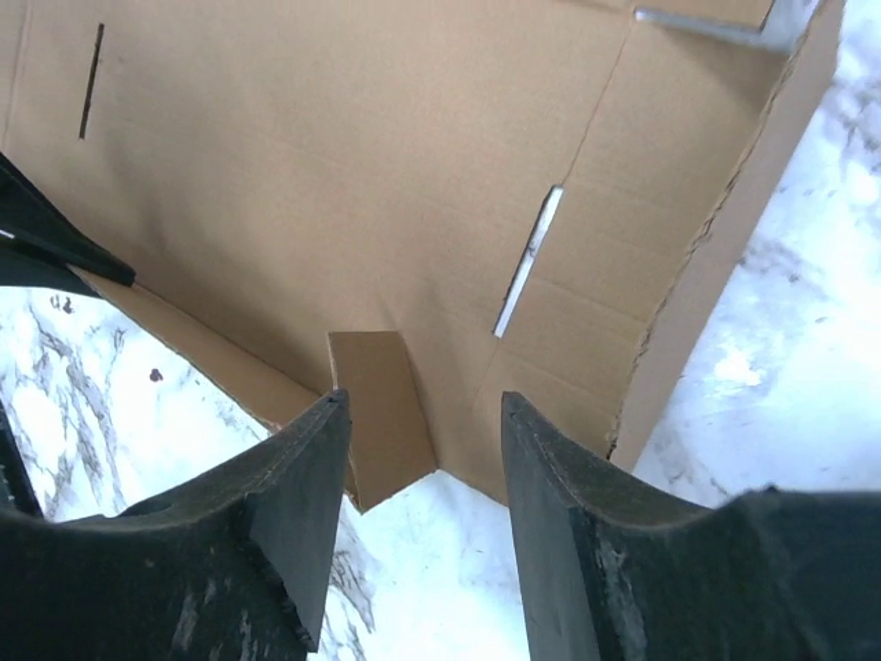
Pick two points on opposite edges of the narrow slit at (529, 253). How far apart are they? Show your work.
Actual size ~ 6.0 cm
Opposite edges: (495, 334), (558, 186)
Size in pixels = sqrt((558 - 495)**2 + (334 - 186)**2) = 161 px
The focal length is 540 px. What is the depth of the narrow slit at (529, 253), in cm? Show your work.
Distance from the camera = focal length * actual size / size in pixels = 540 * 6.0 / 161 = 20.1 cm
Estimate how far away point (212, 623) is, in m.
0.064
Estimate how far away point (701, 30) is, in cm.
17.4
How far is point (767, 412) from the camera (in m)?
0.176
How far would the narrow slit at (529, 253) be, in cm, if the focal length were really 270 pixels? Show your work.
Distance from the camera = focal length * actual size / size in pixels = 270 * 6.0 / 161 = 10.1 cm
